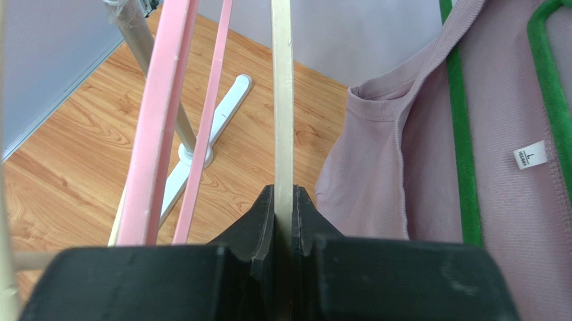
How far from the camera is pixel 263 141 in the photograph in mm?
555

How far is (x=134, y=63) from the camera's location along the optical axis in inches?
23.37

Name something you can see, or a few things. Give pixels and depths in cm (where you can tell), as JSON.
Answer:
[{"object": "white size label", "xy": [531, 156], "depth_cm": 14.6}, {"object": "green hanger", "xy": [457, 100]}, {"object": "pink hanger", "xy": [161, 120]}, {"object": "cream hanger", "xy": [282, 100]}]

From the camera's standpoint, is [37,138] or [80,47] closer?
[37,138]

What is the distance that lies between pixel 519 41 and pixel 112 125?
0.593 metres

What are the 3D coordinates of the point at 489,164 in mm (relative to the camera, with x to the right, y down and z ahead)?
(125, 3, 173)

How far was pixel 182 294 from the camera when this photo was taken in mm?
31

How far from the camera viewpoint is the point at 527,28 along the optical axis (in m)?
0.157

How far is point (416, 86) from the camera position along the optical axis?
231 millimetres

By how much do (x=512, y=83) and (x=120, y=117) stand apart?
0.586m

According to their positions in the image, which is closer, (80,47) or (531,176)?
(531,176)

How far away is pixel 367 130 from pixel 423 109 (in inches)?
4.19

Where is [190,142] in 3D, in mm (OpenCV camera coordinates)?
(-144, -27, 449)

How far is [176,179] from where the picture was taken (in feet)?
1.623

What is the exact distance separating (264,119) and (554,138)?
474 millimetres

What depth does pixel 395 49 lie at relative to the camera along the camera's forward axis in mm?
488

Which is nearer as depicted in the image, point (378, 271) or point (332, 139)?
point (378, 271)

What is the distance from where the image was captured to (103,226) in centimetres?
47.6
